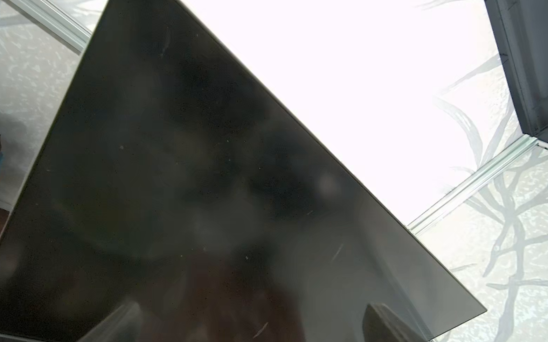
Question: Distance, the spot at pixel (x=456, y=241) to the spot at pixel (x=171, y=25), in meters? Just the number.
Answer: 0.94

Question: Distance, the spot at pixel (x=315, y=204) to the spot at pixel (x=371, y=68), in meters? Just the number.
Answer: 0.45

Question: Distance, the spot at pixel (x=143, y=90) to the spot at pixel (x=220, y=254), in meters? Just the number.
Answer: 0.15

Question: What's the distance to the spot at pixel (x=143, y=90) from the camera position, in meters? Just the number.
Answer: 0.13

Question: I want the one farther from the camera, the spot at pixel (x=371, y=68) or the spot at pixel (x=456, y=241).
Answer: spot at pixel (x=456, y=241)

